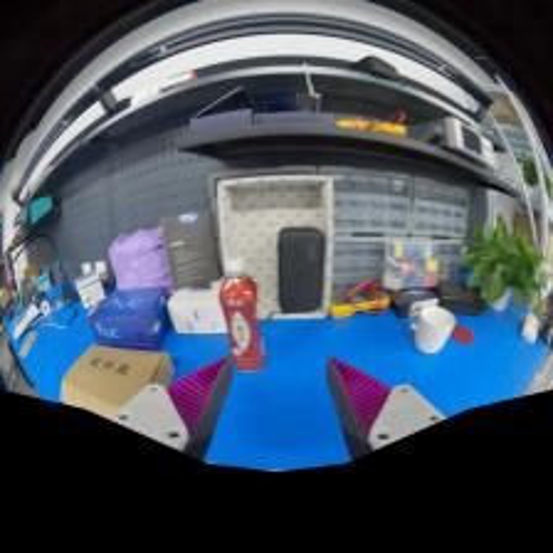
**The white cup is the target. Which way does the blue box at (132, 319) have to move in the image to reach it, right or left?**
Right

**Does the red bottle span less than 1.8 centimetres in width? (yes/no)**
No

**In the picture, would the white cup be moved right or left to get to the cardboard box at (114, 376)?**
Left

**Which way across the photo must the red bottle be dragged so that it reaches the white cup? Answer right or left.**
Right

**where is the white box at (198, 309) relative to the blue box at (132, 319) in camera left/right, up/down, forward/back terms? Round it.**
Right by 13 centimetres, up by 1 centimetre, forward by 10 centimetres

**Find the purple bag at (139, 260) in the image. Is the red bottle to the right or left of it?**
Right

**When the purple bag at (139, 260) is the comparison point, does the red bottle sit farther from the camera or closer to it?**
Closer

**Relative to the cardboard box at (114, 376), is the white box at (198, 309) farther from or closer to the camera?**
Farther

